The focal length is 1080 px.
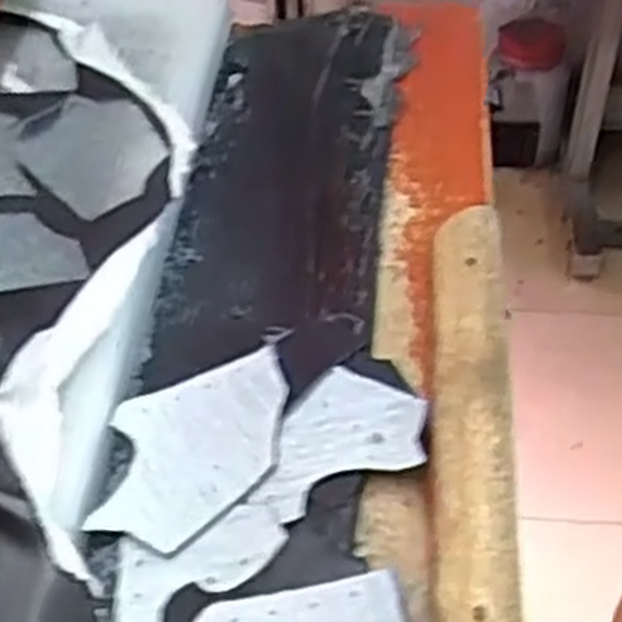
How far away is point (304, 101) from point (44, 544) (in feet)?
1.407

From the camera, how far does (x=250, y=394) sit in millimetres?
613

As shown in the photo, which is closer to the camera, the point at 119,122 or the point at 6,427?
the point at 6,427

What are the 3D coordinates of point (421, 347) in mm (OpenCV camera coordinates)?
(66, 22, 640)

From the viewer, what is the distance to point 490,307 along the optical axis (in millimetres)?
610

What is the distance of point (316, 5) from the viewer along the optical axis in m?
2.184

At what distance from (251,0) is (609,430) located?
1063mm

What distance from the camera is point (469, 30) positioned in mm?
881

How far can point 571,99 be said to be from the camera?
7.388ft

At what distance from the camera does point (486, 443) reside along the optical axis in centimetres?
54.4

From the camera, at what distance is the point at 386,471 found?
562 mm

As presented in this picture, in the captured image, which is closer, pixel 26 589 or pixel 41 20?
pixel 26 589

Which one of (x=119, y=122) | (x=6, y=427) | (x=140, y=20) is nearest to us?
(x=6, y=427)

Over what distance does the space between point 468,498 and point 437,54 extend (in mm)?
443

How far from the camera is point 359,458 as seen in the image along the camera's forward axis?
1.848ft

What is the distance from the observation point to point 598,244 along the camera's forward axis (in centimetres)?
212.4

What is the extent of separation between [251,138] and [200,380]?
0.253m

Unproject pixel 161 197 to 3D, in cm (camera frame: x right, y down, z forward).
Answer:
(-10.0, -7.5, 73.0)

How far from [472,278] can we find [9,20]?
18.60 inches

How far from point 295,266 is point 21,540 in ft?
0.885

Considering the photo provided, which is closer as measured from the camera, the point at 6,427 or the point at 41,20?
the point at 6,427

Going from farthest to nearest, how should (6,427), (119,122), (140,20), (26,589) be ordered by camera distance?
1. (140,20)
2. (119,122)
3. (6,427)
4. (26,589)

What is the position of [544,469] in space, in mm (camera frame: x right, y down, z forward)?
(396, 269, 1808)
